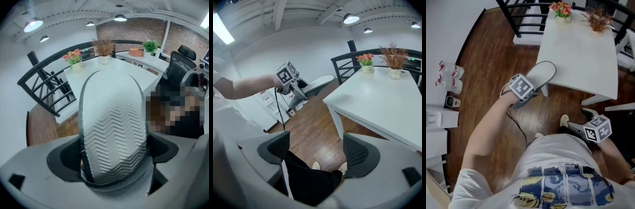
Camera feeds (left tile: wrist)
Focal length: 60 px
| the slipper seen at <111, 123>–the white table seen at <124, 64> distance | 59.1 centimeters |
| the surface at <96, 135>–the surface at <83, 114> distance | 3.0 centimeters |
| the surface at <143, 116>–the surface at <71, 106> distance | 144.9 centimeters |
